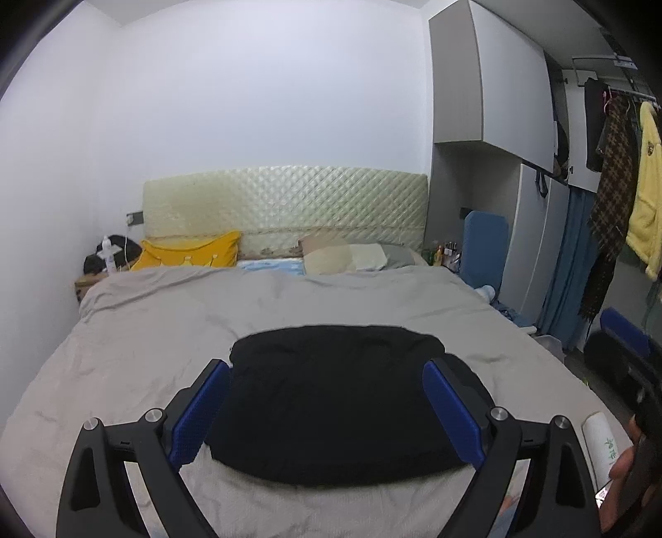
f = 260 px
[request] Estimate, in the real 3D scene, the distance from the point at (143, 277) to the yellow pillow at (190, 250). Give it in centimetres. Round it. Leave out the unit.
[reply] 32
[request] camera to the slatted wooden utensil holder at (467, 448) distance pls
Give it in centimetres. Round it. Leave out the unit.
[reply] Not in view
[request] Find the depth of the quilted headboard at (286, 203). Give it in centimetres. Round it. Leave out the unit.
[reply] 135
[request] Please tell me the depth of the point at (337, 177) as seen from the camera. Give it in centimetres. Round it. Leave out the unit.
[reply] 133
[request] The bed at (166, 331) is how far from the point at (402, 482)? Give it in centimetres. Round it. Leave out the unit.
[reply] 78
